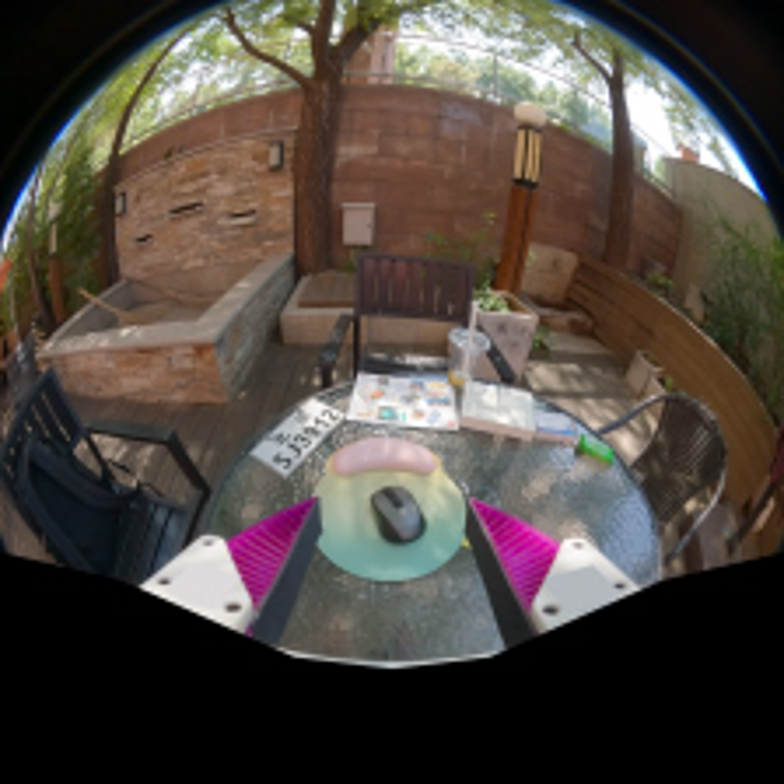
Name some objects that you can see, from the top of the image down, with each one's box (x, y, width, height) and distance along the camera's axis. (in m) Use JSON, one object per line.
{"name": "lamp post", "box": [494, 102, 52, 192], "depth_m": 2.089}
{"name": "black metal chair", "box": [318, 252, 200, 136], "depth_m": 1.188}
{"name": "stone planter", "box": [280, 276, 175, 70], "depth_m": 2.140}
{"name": "stone planter", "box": [472, 290, 67, 92], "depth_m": 1.750}
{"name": "clear plastic cup", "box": [448, 329, 42, 59], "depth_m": 0.622}
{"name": "stone planter", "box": [626, 350, 39, 46], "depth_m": 2.005}
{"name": "sticker sheet", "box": [346, 374, 112, 56], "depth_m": 0.627}
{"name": "white book", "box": [462, 382, 74, 59], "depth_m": 0.579}
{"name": "green marker", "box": [578, 434, 34, 32], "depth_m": 0.524}
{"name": "green mouse pad", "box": [315, 466, 151, 115], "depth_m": 0.383}
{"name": "black computer mouse", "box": [371, 486, 56, 56], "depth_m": 0.378}

